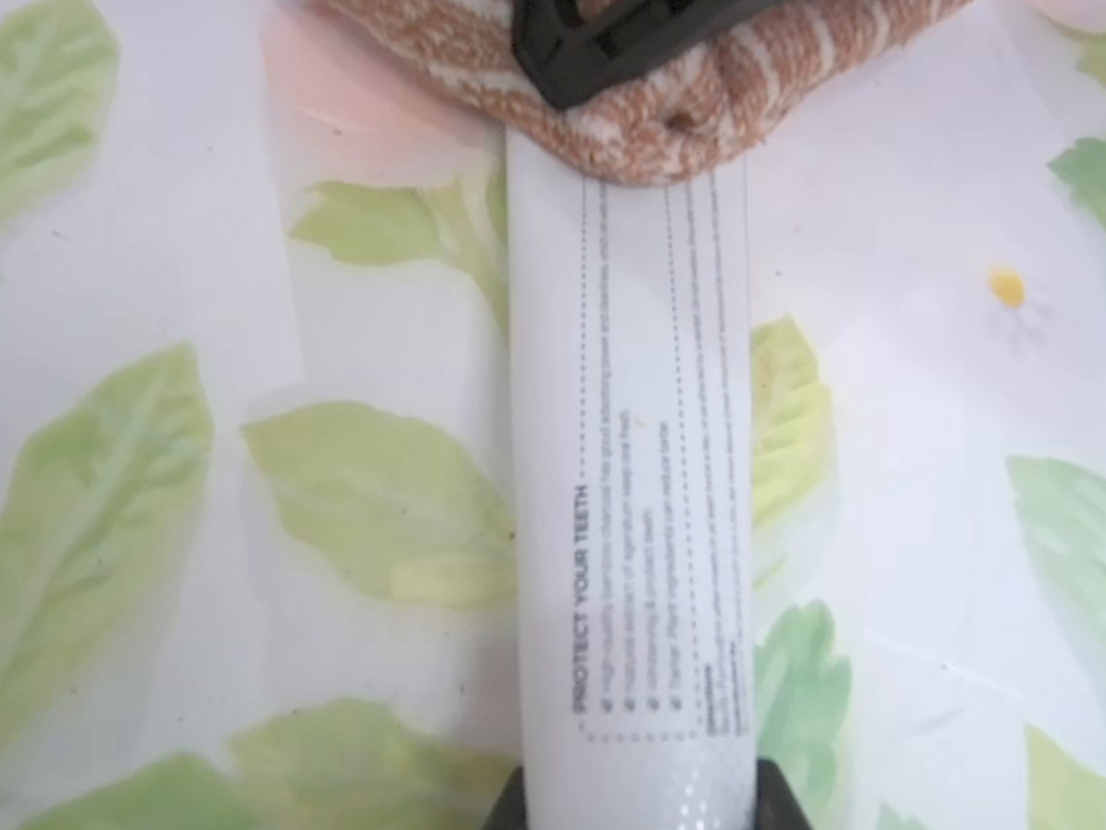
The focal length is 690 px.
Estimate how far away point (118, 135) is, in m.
0.114
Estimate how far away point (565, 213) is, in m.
0.118
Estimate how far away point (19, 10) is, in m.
0.117
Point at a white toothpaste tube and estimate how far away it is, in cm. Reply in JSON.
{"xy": [626, 262], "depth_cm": 11.7}
